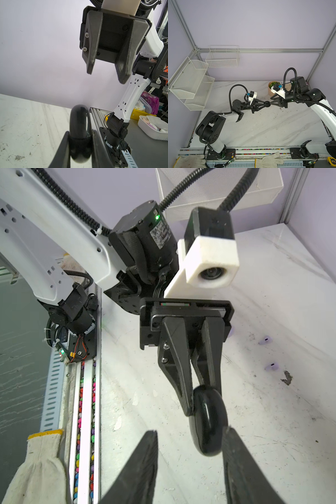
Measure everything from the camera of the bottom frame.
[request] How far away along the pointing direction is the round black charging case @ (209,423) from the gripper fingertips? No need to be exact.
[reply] Approximately 31 millimetres
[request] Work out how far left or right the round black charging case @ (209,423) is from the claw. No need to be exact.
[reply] Right: 17 millimetres
